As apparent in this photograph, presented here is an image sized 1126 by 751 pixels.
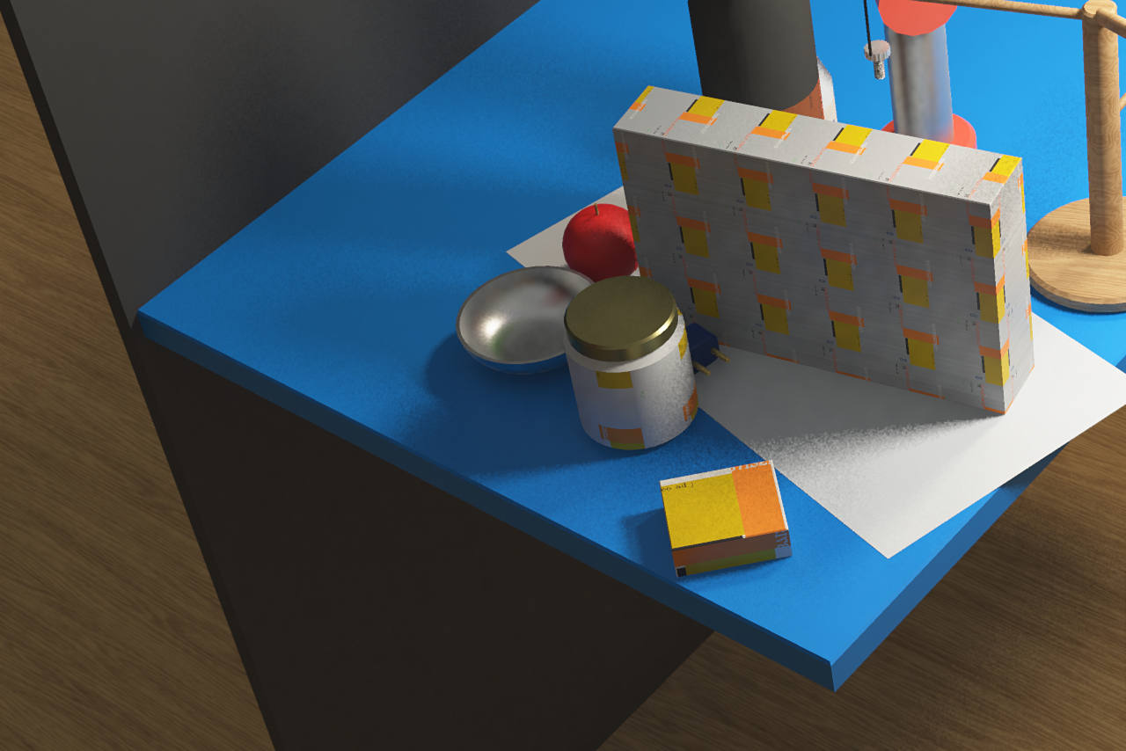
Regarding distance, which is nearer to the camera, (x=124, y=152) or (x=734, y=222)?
(x=734, y=222)

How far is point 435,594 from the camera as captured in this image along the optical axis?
251.1 cm

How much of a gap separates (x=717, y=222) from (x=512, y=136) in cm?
38.1

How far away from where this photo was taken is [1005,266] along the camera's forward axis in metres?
1.737

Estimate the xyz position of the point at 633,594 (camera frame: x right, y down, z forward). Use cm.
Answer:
(7.8, 24.0, 278.5)

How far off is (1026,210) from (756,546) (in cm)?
41.5

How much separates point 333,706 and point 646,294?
791 millimetres

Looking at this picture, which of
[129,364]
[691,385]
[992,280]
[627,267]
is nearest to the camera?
[992,280]

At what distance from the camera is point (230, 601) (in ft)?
7.491

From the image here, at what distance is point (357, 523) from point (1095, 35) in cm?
91.3

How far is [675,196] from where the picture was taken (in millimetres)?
1834

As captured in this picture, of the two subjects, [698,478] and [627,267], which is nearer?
[698,478]

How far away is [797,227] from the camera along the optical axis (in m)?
1.790

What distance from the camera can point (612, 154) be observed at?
2.121m

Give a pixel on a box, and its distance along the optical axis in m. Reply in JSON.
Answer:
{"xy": [725, 518], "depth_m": 1.739}

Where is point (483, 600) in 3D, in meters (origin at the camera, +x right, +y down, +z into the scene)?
(-0.081, 0.228, 2.576)

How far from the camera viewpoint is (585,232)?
1.956 meters

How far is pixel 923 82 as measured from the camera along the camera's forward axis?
1947 mm

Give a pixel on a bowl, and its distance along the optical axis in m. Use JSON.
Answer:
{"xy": [520, 318], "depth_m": 1.972}
